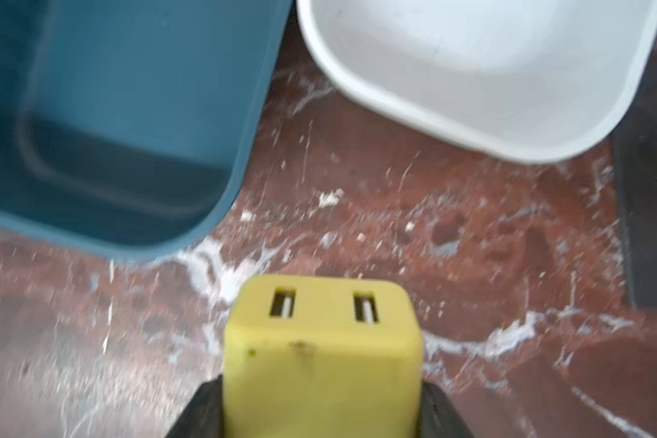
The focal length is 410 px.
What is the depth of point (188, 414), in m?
0.08
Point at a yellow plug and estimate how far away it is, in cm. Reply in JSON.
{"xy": [322, 341], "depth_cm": 7.9}
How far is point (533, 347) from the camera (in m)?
0.24
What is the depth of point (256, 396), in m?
0.08
